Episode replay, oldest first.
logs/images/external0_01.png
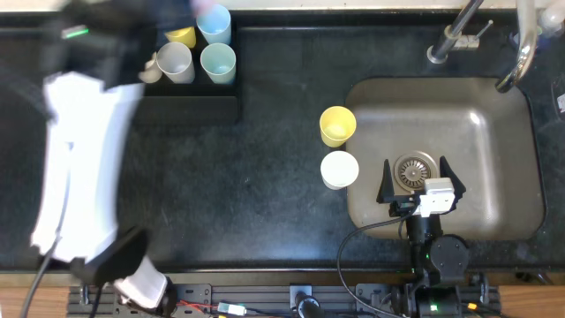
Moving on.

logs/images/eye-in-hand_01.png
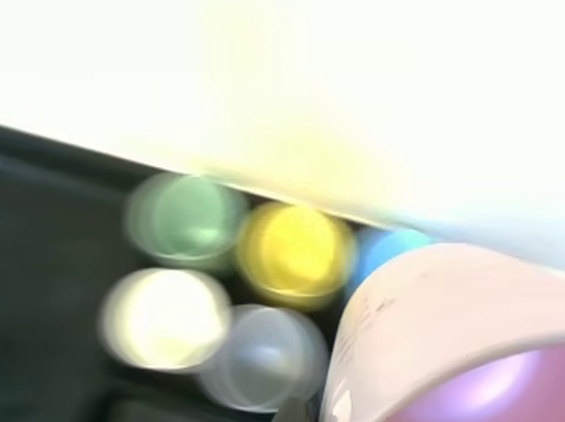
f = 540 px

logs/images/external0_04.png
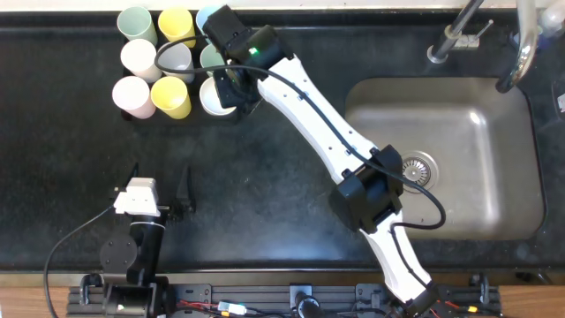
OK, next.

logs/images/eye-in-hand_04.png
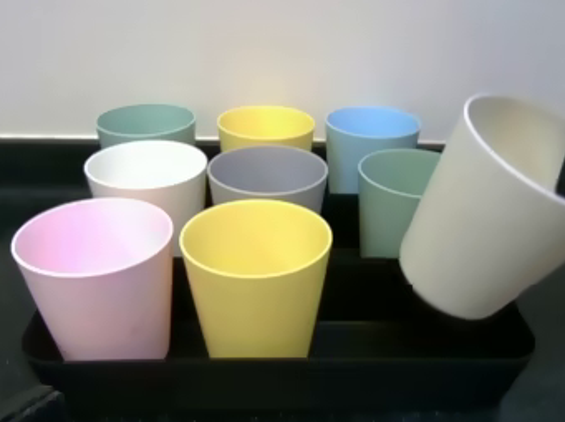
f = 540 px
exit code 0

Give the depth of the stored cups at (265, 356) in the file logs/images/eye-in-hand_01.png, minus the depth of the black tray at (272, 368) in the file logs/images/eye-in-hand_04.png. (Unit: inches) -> 5.3
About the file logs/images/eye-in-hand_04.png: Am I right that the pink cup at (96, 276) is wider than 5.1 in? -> Nope.
